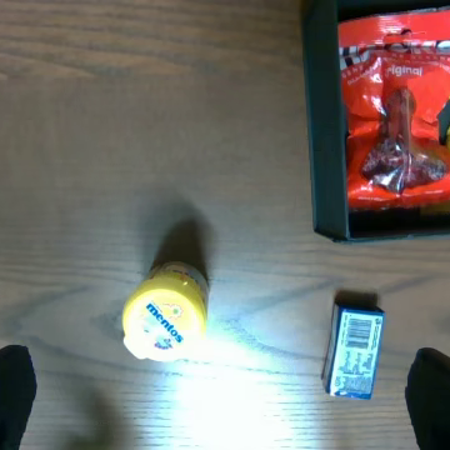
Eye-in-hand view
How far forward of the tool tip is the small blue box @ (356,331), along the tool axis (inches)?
7.6 in

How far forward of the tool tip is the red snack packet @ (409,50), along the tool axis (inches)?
9.8 in

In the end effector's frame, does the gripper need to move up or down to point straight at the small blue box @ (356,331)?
down

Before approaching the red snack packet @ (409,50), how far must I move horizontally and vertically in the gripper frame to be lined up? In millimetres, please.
140 mm right and 57 mm up

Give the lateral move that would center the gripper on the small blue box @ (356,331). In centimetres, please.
11.7 cm right

